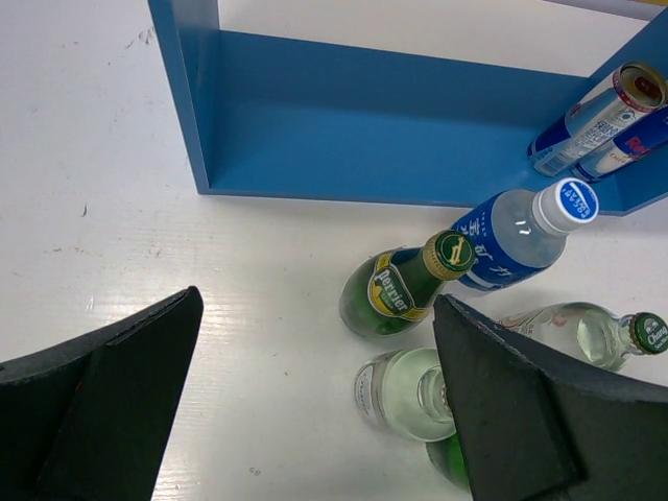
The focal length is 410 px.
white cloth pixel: not in this picture
